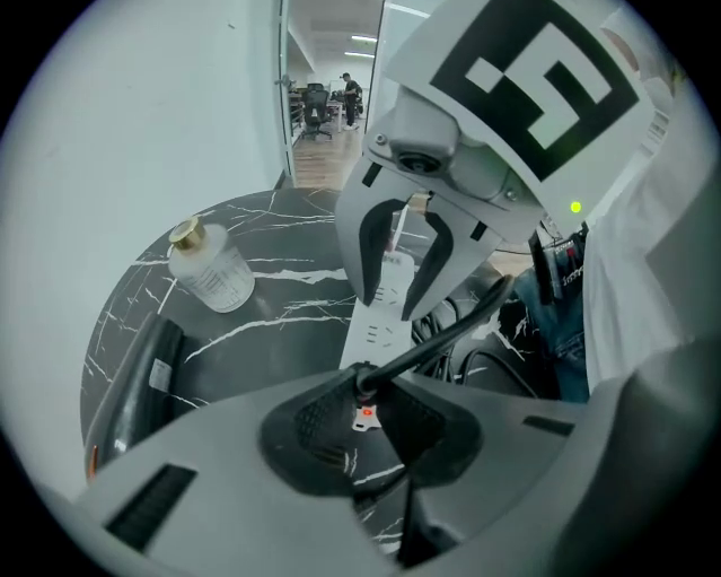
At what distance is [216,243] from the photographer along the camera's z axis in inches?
4.95

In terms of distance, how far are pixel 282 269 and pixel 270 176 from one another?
1688 millimetres

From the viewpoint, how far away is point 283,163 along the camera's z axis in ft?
5.32

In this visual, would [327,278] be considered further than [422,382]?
Yes

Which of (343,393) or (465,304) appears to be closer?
(343,393)

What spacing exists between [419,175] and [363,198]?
0.03 meters

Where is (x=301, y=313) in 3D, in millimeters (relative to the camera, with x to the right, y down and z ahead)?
(-65, 28, 182)

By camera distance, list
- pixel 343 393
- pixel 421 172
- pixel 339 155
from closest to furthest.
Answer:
pixel 421 172
pixel 343 393
pixel 339 155

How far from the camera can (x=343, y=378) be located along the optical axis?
98mm

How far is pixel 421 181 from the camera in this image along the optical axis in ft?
0.25

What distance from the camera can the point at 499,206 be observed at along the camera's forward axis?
6.6cm

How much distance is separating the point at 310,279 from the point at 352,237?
115 millimetres

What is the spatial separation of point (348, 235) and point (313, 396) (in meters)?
0.10

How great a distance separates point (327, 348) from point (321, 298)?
0.06m

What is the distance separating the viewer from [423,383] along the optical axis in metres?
0.08

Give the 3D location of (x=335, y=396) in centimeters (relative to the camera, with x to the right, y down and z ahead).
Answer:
(-1.3, 5.8, 8.2)

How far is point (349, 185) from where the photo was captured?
0.09m

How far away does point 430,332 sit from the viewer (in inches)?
7.09

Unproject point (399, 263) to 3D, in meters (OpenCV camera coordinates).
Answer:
(0.046, -0.029, 0.195)

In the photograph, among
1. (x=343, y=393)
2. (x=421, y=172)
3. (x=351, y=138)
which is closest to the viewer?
(x=421, y=172)

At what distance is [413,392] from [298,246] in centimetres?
22.6

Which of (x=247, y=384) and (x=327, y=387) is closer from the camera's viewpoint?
(x=327, y=387)

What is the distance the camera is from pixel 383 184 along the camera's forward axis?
87 mm
